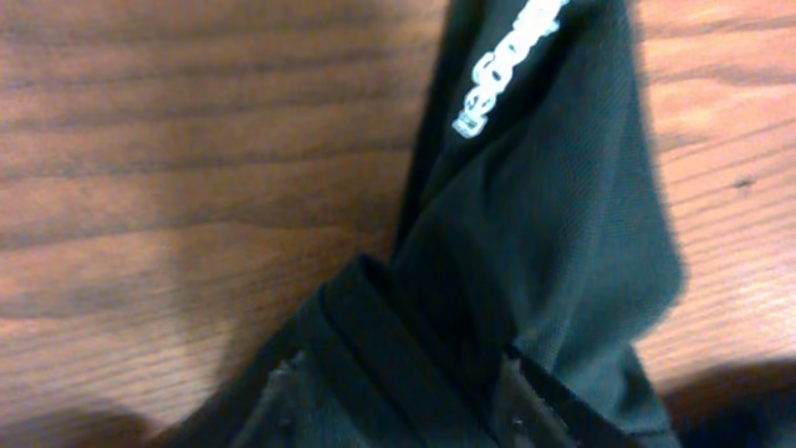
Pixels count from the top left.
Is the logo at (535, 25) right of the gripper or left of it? right
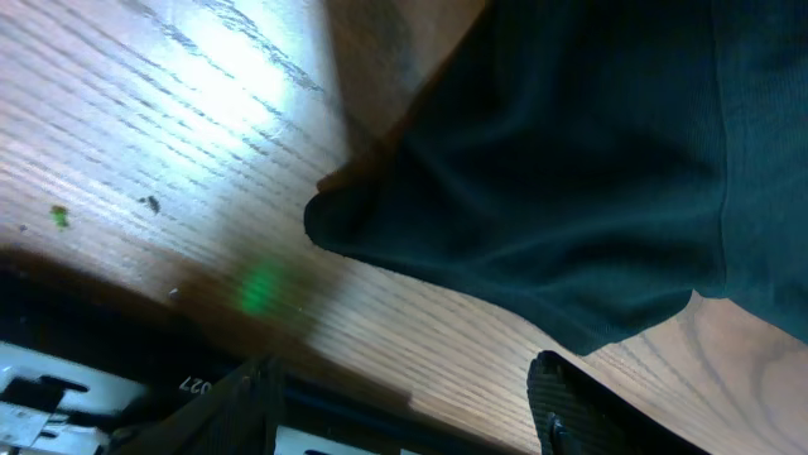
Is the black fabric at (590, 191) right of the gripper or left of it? right
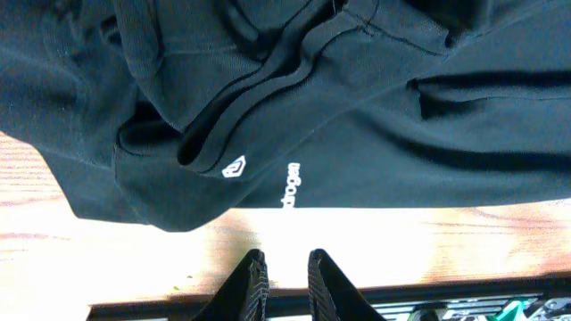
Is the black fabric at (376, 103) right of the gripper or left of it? right
